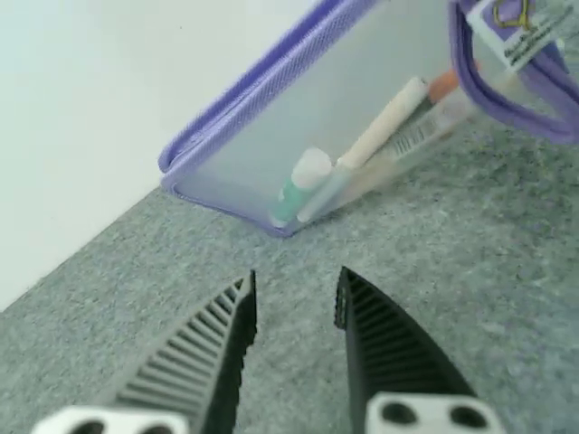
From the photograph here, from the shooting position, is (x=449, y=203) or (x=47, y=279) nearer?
(x=449, y=203)

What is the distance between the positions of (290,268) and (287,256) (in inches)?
0.52

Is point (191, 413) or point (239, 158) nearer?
point (191, 413)

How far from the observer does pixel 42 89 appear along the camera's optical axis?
1.306 ft

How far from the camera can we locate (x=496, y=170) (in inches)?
11.57

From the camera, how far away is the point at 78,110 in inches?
16.61

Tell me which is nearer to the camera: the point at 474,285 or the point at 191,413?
the point at 191,413

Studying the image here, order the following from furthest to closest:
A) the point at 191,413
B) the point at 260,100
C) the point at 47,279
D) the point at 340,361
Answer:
the point at 47,279
the point at 340,361
the point at 260,100
the point at 191,413

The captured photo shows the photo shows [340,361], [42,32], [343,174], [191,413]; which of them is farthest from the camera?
[42,32]

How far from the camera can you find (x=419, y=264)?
262 mm

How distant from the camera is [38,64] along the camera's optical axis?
1.281ft

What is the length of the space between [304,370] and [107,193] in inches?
13.00

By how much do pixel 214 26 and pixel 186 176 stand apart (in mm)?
315

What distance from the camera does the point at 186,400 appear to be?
0.261ft

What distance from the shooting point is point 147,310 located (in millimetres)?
336

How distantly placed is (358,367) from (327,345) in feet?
0.54

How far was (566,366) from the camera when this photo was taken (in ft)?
0.62

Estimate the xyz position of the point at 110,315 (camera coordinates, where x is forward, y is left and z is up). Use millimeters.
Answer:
(352, 152, -83)

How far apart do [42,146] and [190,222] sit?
0.17m

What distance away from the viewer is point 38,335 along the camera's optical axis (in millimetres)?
370

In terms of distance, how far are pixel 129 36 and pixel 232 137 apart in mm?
285

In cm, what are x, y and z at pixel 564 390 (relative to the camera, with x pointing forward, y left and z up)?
(18.2, -12.4, -7.7)

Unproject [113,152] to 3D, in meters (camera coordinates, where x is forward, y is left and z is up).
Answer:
(0.455, 0.194, 0.073)
